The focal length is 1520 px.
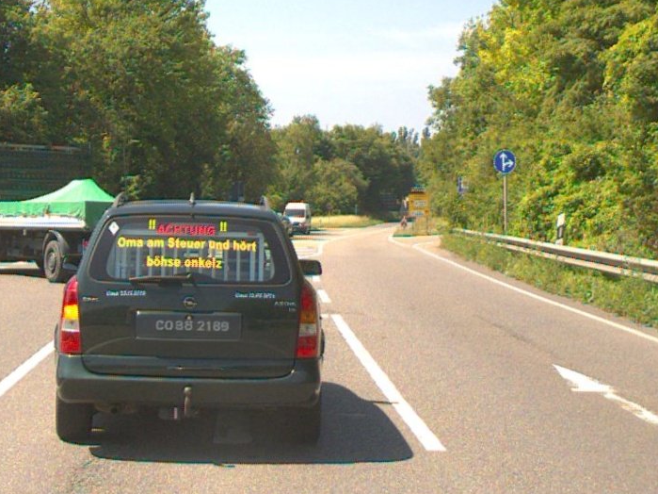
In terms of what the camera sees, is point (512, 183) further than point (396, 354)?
Yes

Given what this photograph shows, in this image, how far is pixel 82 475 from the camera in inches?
327

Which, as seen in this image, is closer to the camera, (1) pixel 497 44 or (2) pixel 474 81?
(1) pixel 497 44

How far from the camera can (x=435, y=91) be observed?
7845cm

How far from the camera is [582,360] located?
1508cm

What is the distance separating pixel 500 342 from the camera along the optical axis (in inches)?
652

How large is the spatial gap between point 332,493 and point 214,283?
1.45 meters

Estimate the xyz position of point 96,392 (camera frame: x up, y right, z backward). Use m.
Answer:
(-0.79, -1.33, -8.64)

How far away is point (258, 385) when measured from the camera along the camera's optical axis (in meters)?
8.65

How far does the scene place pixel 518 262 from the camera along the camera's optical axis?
108 ft

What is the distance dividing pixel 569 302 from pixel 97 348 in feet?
51.7

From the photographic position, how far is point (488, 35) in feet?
201

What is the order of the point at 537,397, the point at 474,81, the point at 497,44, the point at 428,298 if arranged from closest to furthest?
the point at 537,397
the point at 428,298
the point at 497,44
the point at 474,81

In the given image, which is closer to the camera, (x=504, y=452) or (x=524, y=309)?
(x=504, y=452)

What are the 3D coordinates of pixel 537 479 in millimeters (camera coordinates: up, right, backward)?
(-1204, 1130, -8430)

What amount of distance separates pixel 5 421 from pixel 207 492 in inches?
97.5

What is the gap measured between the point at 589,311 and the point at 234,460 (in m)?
13.5

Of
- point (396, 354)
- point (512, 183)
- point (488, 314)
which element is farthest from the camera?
point (512, 183)

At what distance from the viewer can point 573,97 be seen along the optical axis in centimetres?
4635

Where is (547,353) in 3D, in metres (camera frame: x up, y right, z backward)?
(-1.01, 2.19, -15.54)

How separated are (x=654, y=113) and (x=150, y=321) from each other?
1054 inches

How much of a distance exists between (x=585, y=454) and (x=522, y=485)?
1349mm

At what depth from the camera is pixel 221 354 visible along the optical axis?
871 cm
